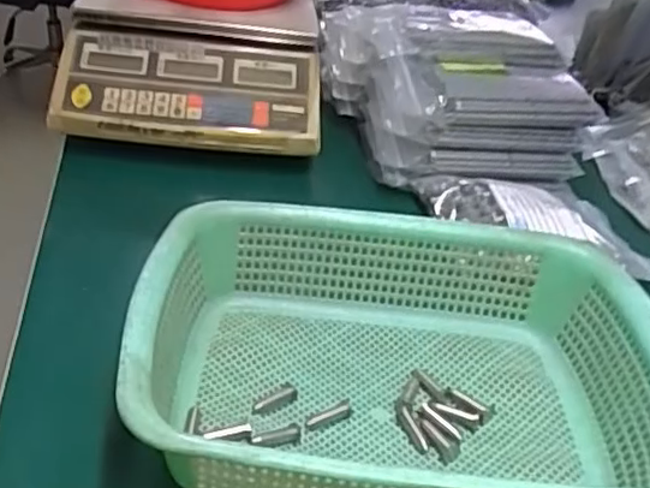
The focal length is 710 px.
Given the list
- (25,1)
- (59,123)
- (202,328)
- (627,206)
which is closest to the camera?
(202,328)

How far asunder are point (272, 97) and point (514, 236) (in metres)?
0.303

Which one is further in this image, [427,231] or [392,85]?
[392,85]

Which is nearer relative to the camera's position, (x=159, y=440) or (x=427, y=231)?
(x=159, y=440)

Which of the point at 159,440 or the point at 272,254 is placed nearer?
the point at 159,440

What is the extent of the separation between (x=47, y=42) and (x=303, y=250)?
2095 millimetres

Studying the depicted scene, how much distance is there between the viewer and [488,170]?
0.694 metres

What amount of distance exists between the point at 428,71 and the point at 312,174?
146 millimetres

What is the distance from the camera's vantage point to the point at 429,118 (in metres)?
0.653

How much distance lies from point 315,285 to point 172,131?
0.236 m

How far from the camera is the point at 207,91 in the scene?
2.205ft

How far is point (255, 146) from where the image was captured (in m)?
0.676

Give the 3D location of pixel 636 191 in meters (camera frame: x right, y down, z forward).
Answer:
(0.301, -0.050, 0.728)

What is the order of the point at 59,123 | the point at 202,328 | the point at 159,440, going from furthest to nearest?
1. the point at 59,123
2. the point at 202,328
3. the point at 159,440

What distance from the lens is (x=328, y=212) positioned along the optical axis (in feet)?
1.596

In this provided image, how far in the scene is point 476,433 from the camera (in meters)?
0.442

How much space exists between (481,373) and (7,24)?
80.34 inches

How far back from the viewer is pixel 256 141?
674 mm

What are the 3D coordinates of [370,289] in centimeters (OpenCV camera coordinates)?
(3.2, 3.2, 51.1)

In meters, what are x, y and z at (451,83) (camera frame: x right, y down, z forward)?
(0.115, -0.147, 0.677)

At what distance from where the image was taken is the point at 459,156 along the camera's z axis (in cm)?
68.3

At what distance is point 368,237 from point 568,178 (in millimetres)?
305

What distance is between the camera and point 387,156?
26.67 inches
